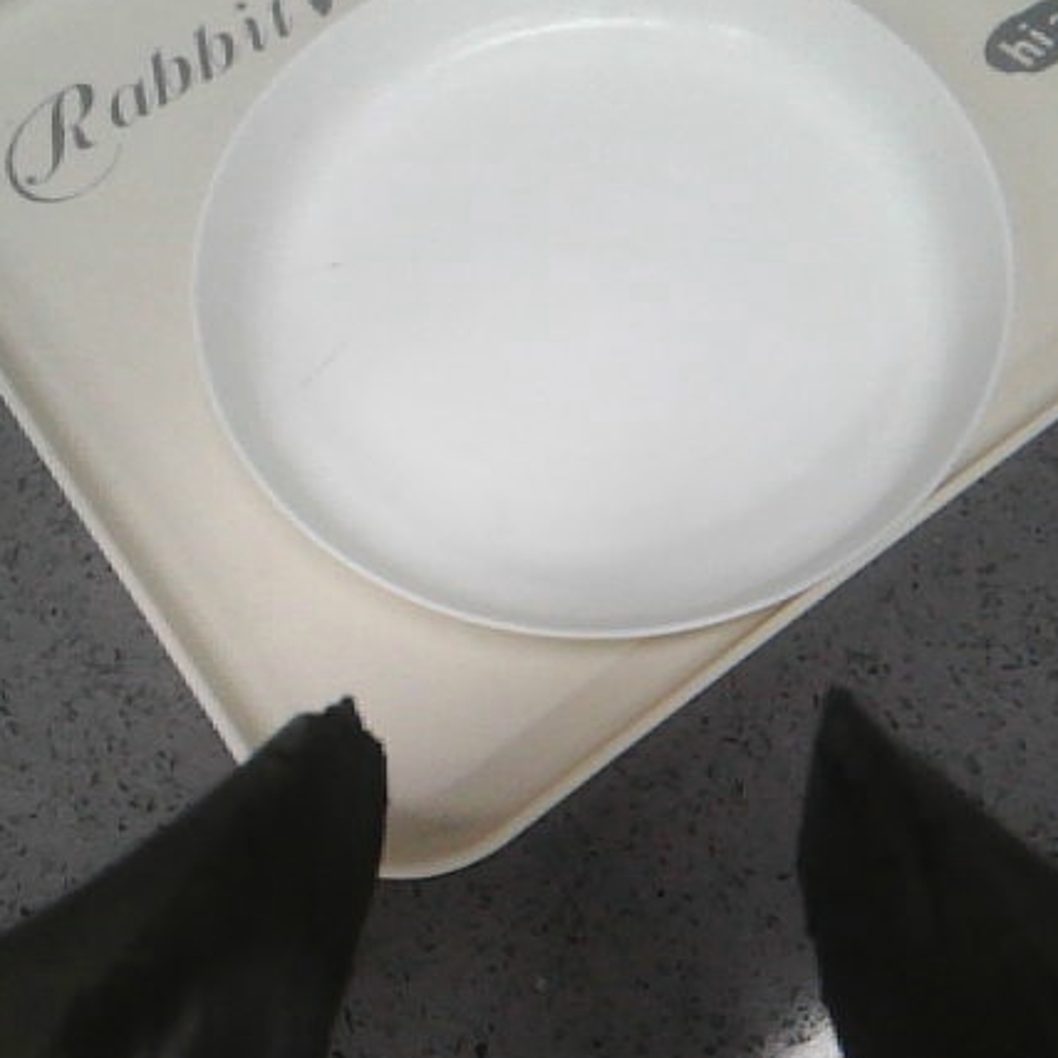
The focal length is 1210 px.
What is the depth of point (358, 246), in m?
0.30
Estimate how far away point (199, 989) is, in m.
0.08
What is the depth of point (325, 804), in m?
0.11
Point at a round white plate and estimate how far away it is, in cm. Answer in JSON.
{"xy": [603, 288], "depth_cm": 29.2}
